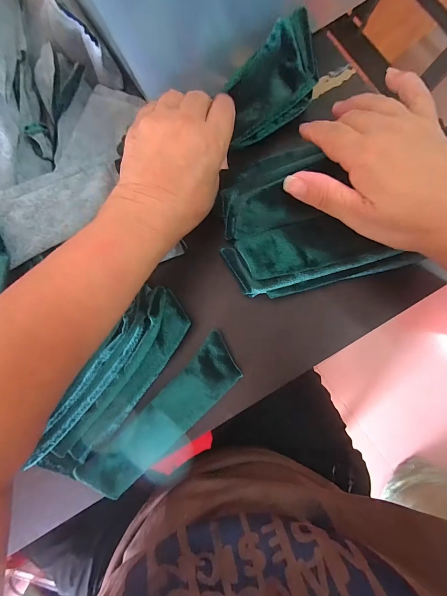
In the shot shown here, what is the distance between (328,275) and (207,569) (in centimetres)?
25.0

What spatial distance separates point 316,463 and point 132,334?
0.30 meters

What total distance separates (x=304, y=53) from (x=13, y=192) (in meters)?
0.26

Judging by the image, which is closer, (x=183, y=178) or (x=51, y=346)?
(x=51, y=346)

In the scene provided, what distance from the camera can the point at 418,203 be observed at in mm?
179

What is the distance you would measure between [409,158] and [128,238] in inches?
7.33

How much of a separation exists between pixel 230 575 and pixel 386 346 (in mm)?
816

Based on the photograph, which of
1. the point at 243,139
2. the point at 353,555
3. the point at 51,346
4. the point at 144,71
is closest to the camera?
the point at 51,346

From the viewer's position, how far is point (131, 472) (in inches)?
10.48

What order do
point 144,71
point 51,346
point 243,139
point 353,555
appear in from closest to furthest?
point 51,346 → point 353,555 → point 144,71 → point 243,139

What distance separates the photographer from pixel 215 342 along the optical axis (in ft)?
0.88

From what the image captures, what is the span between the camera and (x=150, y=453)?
0.877 ft

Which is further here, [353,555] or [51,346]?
[353,555]

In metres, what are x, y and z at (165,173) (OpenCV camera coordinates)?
(-0.041, -0.088, 0.214)

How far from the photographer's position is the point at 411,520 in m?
0.23

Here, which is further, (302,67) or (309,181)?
(302,67)

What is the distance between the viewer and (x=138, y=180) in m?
0.22

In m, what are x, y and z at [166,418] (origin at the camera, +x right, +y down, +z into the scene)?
(-0.052, 0.110, 0.268)

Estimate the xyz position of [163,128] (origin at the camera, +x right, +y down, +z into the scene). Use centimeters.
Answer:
(-4.2, -12.0, 21.5)

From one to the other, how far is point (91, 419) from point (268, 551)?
0.18 m

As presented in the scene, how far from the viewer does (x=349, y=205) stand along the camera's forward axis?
202mm

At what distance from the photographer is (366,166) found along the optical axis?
194mm

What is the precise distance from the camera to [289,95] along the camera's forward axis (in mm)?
257
